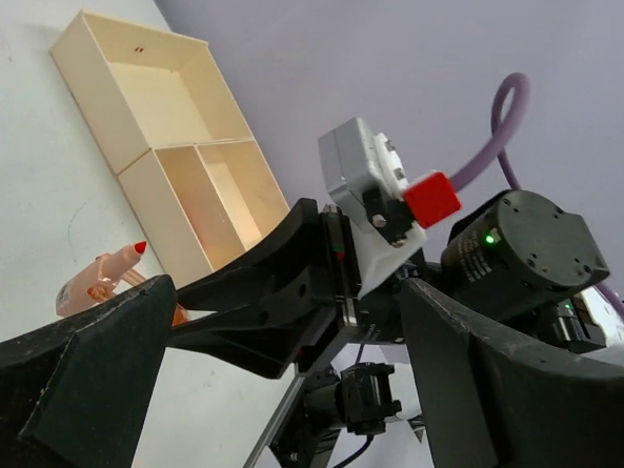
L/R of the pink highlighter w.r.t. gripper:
left
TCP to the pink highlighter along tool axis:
0.033 m
